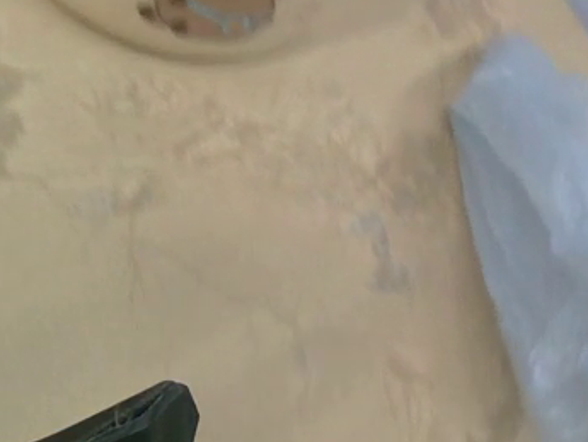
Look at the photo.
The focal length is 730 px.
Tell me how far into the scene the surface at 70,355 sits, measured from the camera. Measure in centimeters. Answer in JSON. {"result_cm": 37.1}
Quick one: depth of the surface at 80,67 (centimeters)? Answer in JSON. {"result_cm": 43.9}
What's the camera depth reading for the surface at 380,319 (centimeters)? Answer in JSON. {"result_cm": 44.6}
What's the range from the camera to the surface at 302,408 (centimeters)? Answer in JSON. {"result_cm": 40.3}
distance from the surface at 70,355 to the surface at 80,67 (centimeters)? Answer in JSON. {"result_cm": 16.1}
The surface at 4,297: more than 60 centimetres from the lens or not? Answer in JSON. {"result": false}
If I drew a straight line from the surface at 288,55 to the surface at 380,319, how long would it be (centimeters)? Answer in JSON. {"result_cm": 18.6}
